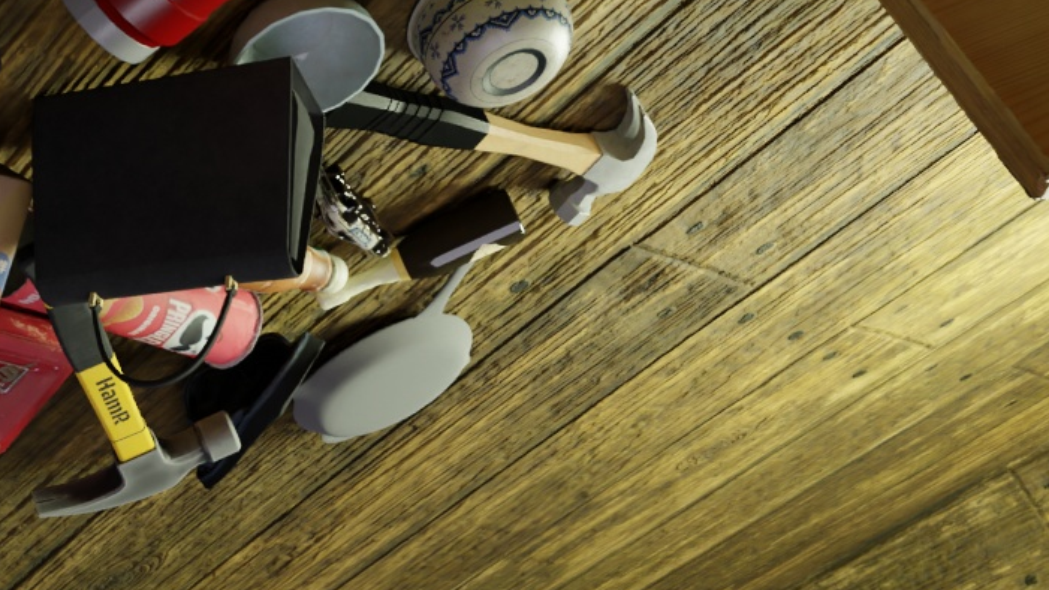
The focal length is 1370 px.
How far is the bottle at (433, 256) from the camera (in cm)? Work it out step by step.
Edge pixels: (317, 298), (515, 209)
Real size ≈ 18.4 cm
Size in pixels = √((515 - 317)² + (298 - 209)²) = 217 px
Depth = focal length · real size / size in pixels = 1370 · 18.4 / 217 = 116.2 cm
